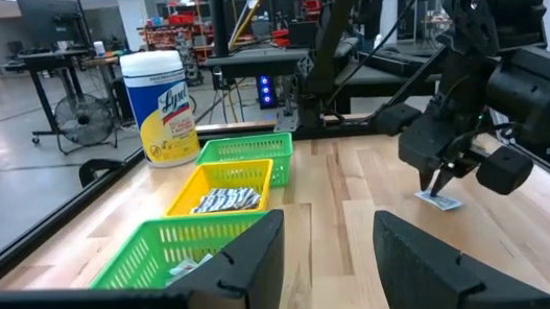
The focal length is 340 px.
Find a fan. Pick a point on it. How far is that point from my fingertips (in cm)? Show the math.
Where the fingertips would meet: pixel (331, 224), depth ~ 11.0 cm
Fan: pixel (84, 118), depth ~ 344.5 cm
Forward = object depth - fingertip depth = 344.5 - 11.0 = 333.5 cm
Right of the fingertips ~ -222.5 cm
Down from the fingertips ~ -50.1 cm
Distance = sqrt(forward**2 + right**2 + down**2) = sqrt(333.5**2 + (-222.5)**2 + (-50.1)**2) = 404.0 cm
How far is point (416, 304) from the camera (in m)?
0.075
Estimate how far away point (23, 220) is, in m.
2.252
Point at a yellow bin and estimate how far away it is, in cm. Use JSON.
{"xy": [246, 173], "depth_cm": 56.6}
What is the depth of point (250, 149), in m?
0.660
